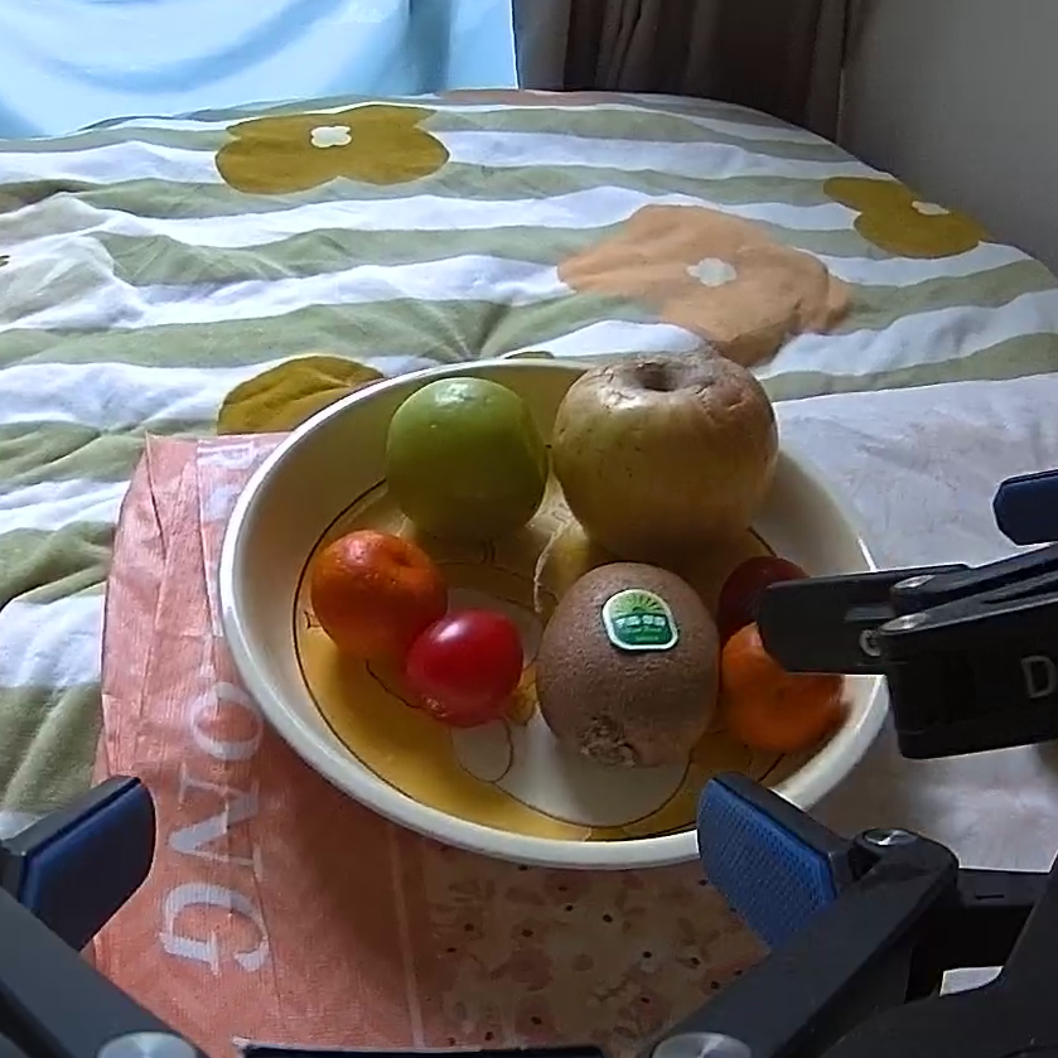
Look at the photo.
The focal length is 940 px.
Before the grasp: does the green fruit at 468,463 fit within a 8 cm grip aperture? (Y/N) Y
Measure the width of the smaller orange at 377,588 from the image. [cm] 3.6 cm
Tell me how wide the kiwi at 629,679 is. [cm] 4.7 cm
Give me the range from the camera to the kiwi at 629,679. [cm] 22.7 cm
